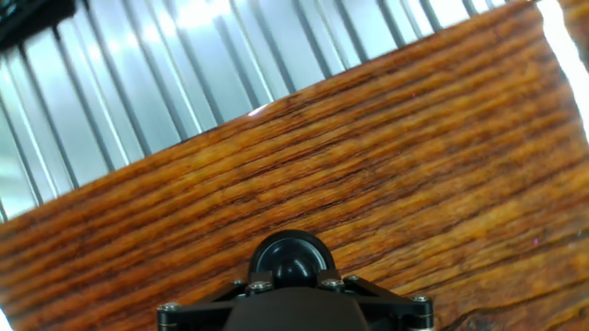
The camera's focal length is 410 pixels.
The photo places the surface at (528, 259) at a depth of 40.8 centimetres.
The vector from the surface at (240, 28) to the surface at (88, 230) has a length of 25.7 centimetres.
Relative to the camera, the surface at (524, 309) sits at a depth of 40.5 centimetres.
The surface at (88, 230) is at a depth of 41.9 centimetres.
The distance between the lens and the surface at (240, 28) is 43.0 centimetres.
